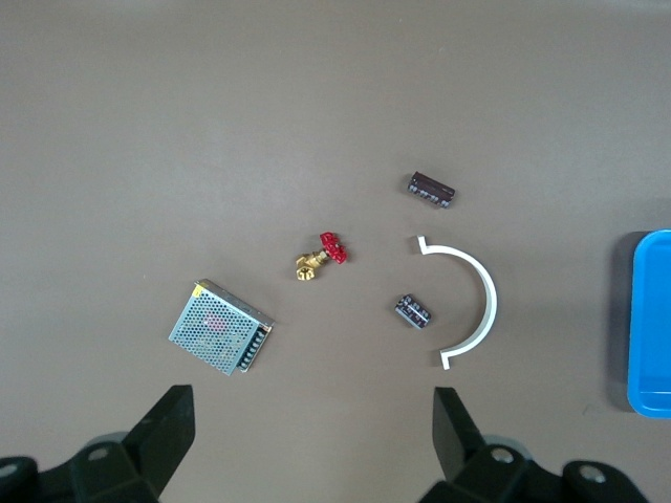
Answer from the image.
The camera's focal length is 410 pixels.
The left/right displacement of the red-handled brass valve relative to the tool tip is 0.3 centimeters right.
In this image, the depth of the red-handled brass valve is roughly 56.8 centimeters.
